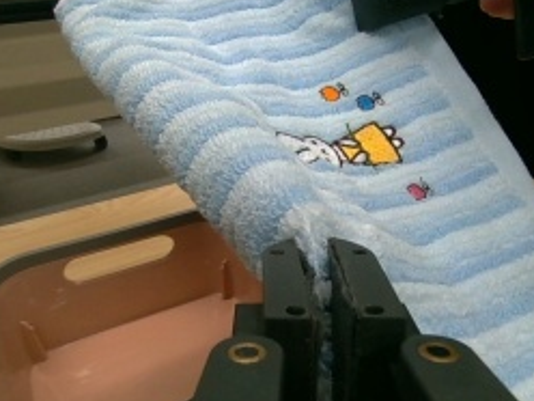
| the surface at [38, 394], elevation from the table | 0.000 meters |
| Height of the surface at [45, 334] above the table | 0.021 meters |
